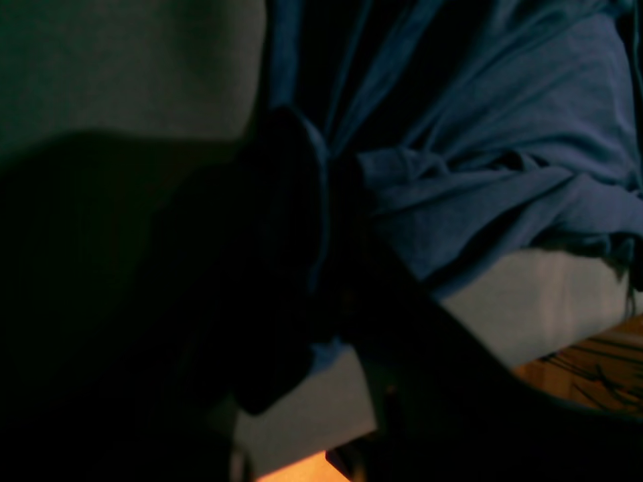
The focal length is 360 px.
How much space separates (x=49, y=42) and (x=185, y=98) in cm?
3.2

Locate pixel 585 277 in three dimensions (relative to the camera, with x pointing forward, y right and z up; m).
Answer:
(0.310, 0.223, -0.031)

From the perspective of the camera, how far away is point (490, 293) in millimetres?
217

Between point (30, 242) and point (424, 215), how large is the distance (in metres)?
0.128

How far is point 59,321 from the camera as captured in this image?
87 mm

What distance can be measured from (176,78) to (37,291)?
0.065 metres

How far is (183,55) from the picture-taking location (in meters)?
0.101

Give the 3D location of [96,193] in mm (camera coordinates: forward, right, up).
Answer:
(90, -57, 12)

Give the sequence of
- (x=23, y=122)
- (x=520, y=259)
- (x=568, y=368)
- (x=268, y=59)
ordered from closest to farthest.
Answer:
(x=23, y=122), (x=268, y=59), (x=520, y=259), (x=568, y=368)

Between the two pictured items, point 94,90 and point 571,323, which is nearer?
point 94,90

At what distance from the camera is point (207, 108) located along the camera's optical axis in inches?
4.16

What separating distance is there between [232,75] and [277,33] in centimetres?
2.2

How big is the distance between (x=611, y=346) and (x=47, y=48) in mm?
1072

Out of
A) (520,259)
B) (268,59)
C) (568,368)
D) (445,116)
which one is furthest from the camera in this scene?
(568,368)

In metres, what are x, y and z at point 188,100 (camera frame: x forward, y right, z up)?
(0.102, -0.038, 0.040)

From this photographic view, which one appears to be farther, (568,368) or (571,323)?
(568,368)

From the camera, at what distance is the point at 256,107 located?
11.2 centimetres

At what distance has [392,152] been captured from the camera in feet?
0.455

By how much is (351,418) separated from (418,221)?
0.085 metres

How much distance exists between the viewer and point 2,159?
7.8cm

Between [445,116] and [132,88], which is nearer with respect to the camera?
[132,88]

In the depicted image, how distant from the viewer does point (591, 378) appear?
0.856 meters

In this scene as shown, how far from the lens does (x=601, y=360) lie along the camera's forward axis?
841 mm
